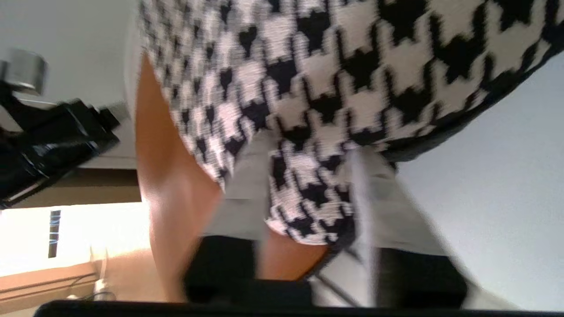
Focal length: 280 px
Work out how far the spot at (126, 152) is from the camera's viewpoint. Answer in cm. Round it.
54
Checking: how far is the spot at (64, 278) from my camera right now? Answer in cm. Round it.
139
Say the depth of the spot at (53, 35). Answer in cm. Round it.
42
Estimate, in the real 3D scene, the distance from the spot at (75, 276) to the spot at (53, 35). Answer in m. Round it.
1.45
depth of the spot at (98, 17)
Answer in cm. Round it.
44
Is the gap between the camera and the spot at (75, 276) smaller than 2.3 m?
Yes
